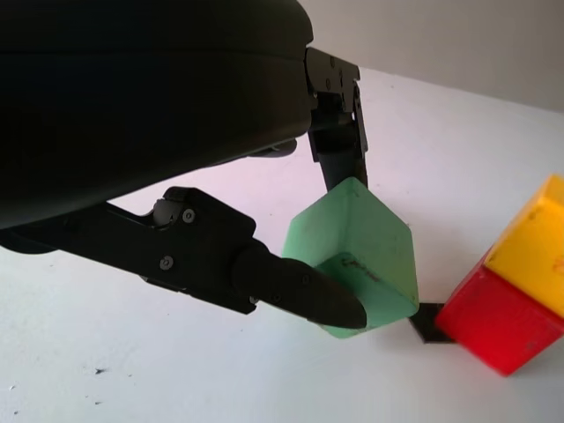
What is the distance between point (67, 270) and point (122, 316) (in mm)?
42

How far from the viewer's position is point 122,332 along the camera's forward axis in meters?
0.16

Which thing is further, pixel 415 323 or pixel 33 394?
pixel 415 323

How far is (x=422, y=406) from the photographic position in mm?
165

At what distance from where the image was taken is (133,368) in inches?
5.91

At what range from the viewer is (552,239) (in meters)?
0.15

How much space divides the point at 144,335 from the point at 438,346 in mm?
155

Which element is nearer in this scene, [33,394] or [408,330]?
[33,394]

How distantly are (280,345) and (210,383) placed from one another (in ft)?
0.13

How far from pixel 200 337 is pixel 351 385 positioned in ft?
0.25

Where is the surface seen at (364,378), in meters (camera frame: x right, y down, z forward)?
(0.041, 0.084, 0.169)

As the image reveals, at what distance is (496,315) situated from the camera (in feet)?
0.58

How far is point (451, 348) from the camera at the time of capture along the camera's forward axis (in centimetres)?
19.1

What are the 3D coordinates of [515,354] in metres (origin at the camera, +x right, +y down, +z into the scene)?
(0.122, 0.076, 0.178)

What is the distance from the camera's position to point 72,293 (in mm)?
171

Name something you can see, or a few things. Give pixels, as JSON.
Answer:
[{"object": "green block", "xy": [357, 256]}]

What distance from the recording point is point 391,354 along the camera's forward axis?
18.1cm
